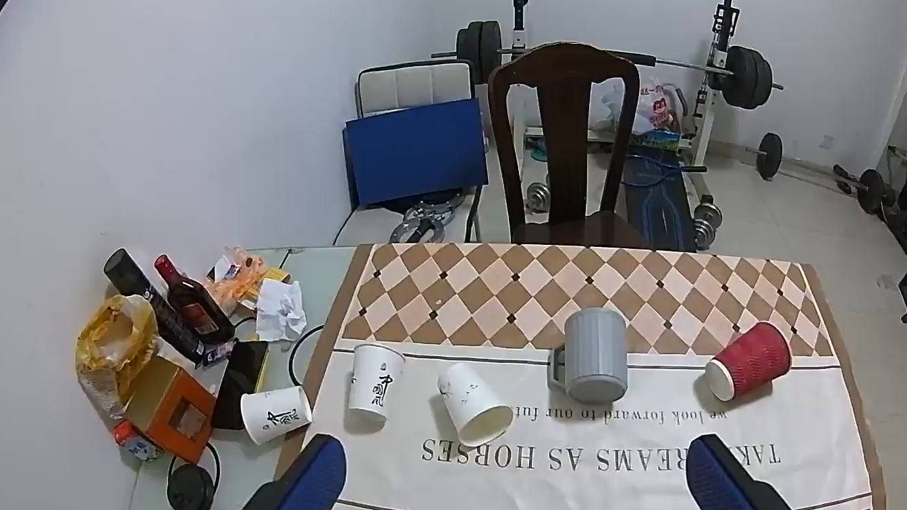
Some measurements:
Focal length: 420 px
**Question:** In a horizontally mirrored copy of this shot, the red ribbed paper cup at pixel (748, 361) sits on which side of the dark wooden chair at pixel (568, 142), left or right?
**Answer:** left

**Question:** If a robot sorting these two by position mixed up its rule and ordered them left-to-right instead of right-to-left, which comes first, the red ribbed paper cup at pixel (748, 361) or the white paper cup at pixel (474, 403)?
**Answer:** the white paper cup

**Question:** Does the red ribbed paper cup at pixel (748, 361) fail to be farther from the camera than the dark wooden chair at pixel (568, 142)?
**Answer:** yes

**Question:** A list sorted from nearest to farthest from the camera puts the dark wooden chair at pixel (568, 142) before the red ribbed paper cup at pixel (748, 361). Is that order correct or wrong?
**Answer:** wrong

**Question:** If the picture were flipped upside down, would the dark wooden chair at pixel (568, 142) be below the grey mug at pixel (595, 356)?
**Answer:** yes

